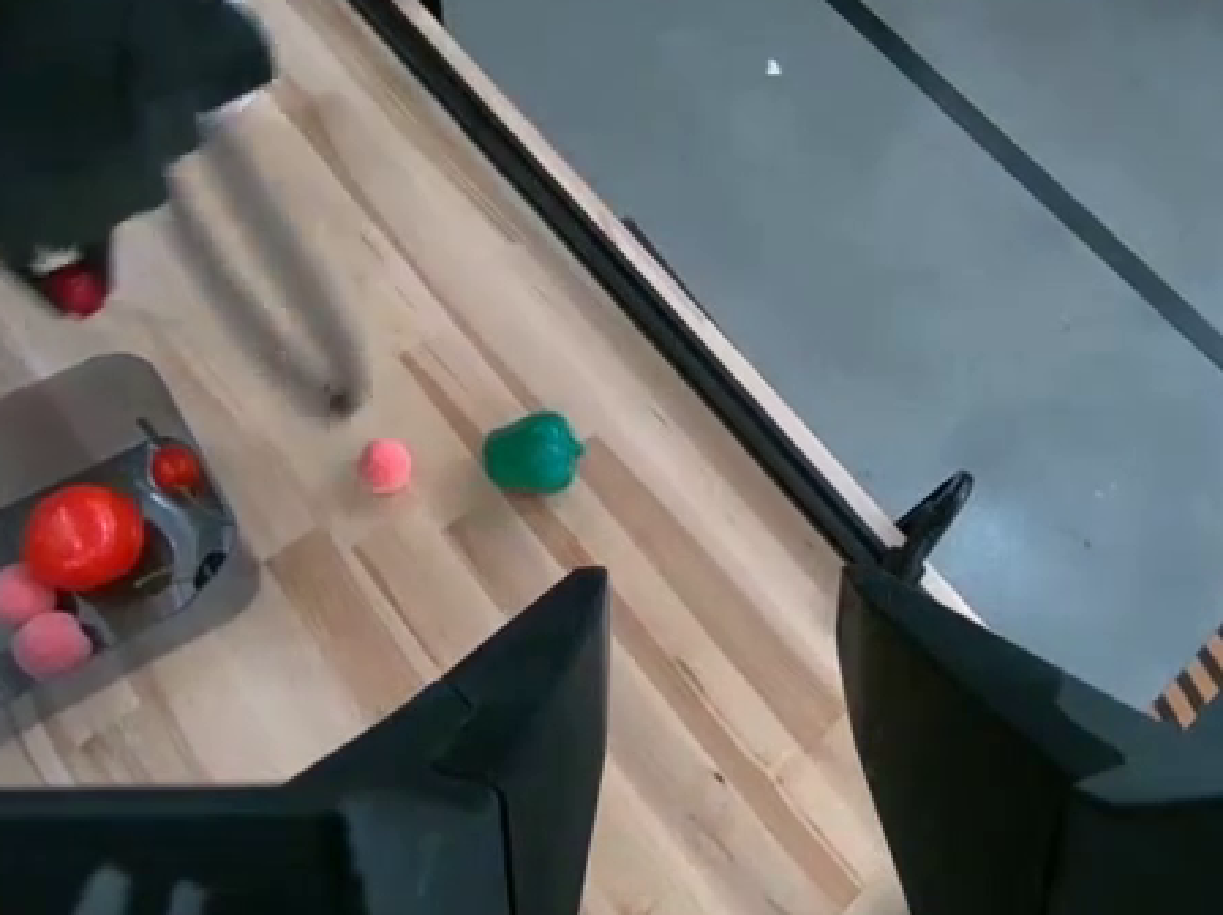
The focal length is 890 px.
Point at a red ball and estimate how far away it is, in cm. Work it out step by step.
Position in the image: (50, 644)
Edges: (18, 660), (81, 629)
Size in pixels = √((81 - 18)² + (660 - 629)²) = 70 px
Real size ≈ 3.3 cm
Distance from the camera = focal length × real size / size in pixels = 890 × 3.3 / 70 = 42.0 cm
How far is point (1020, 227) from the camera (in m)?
1.841
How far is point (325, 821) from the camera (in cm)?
3.5
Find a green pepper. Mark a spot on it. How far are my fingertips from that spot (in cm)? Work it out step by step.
Where the fingertips would meet: at (739, 604), depth ≈ 10.9 cm
Green pepper: at (535, 450), depth ≈ 51.0 cm
Forward = object depth - fingertip depth = 51.0 - 10.9 = 40.1 cm
Right of the fingertips ≈ -7.9 cm
Down from the fingertips ≈ -2.0 cm
Total distance = √(forward² + right² + down²) = √(40.1² + (-7.9)² + (-2.0)²) = 40.9 cm
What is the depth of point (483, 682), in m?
0.074
